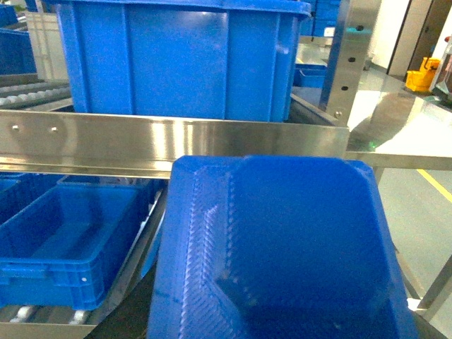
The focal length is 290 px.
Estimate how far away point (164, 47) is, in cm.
37.9
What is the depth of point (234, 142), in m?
0.424
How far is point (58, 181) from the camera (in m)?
1.085
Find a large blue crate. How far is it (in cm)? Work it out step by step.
Position in the image: (177, 59)
Opposite edges: (66, 61), (294, 61)
Span in the image = 294 - 66 = 228 px
True span ≈ 31.6 cm
Distance = focal length * true span / span in the image = 290 * 31.6 / 228 = 40.2 cm
